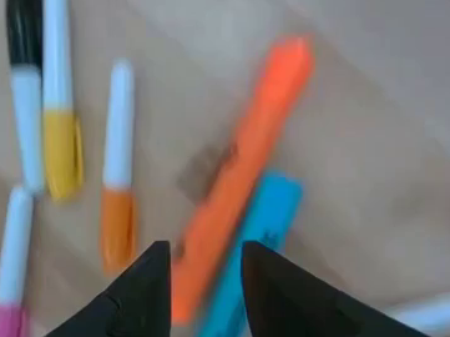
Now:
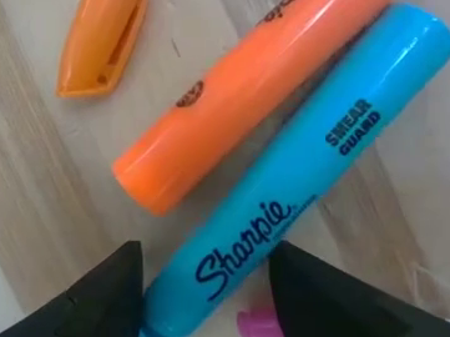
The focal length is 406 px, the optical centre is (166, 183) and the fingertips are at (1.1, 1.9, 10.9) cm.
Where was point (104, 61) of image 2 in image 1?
[125, 240]
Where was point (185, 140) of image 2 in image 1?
[185, 280]
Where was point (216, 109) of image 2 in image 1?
[195, 259]
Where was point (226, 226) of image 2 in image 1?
[219, 320]
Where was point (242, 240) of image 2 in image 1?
[230, 324]
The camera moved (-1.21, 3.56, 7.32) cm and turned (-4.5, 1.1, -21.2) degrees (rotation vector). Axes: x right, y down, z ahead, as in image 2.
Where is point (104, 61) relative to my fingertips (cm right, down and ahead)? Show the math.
In image 1: (125, 240)
Lens distortion: small
Corrected for the turn = (125, 240) rotated by (4.5, -1.1, 21.2) degrees = (106, 189)
Shift in y = 189 - 61 = 128 px
Pixels from centre = 189 - 183 = 6 px
Depth = (focal length · move down - pixels from centre · move ahead) / shift = (406 · 3.56 - 6 · 7.32) / 128 = (1445.36 - 43.92) / 128 = 1401.44 / 128 = 10.9 cm
Right of the camera = (x - centre x) · depth / focal length = (104 - 166) · 10.9 / 406 = -1.7 cm
Down from the camera = (y - centre y) · depth / focal length = (61 - 183) · 10.9 / 406 = -3.3 cm
Offset = (right, down, depth) - fingertips = (-1.7, -3.3, 10.9) - (1.1, 1.9, 10.9) = (-2.8, -5.2, 0.0) cm
Between the fingers? no
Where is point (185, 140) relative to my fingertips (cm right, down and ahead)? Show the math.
In image 1: (185, 280)
Lens distortion: small
Corrected for the turn = (185, 280) rotated by (4.5, -1.1, 21.2) degrees = (147, 246)
Shift in y = 246 - 140 = 106 px
Pixels from centre = 246 - 183 = 63 px
Depth = (focal length · move down - pixels from centre · move ahead) / shift = (406 · 3.56 - 63 · 7.32) / 106 = (1445.36 - 461.16) / 106 = 984.2 / 106 = 9.3 cm
Right of the camera = (x - centre x) · depth / focal length = (185 - 166) · 9.3 / 406 = 0.4 cm
Down from the camera = (y - centre y) · depth / focal length = (140 - 183) · 9.3 / 406 = -1.0 cm
Offset = (right, down, depth) - fingertips = (0.4, -1.0, 9.3) - (1.1, 1.9, 10.9) = (-0.7, -2.9, -1.6) cm
Between the fingers? no
